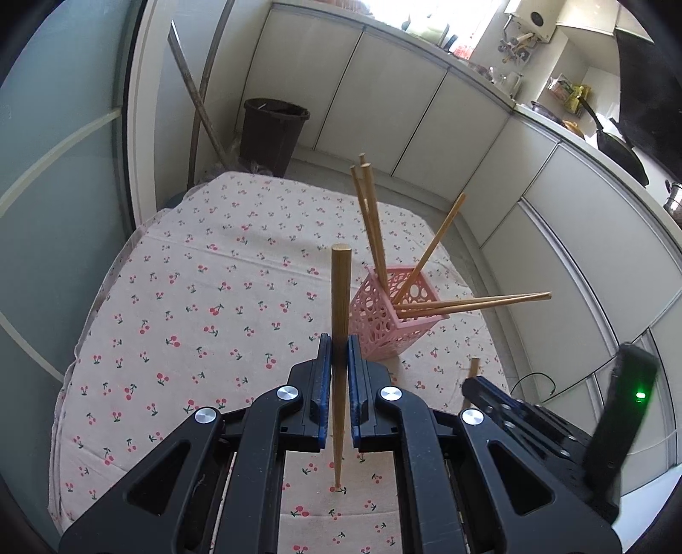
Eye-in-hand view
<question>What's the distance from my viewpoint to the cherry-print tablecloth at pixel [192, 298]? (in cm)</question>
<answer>28.2 cm.</answer>
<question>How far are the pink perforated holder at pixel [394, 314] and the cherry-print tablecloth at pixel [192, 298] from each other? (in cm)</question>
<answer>23.4 cm.</answer>
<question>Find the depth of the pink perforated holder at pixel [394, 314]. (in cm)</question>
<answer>24.4 cm.</answer>
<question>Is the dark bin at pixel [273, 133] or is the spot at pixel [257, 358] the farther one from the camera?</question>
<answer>The dark bin at pixel [273, 133].</answer>
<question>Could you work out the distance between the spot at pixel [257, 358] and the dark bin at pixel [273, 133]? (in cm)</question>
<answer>81.9 cm.</answer>
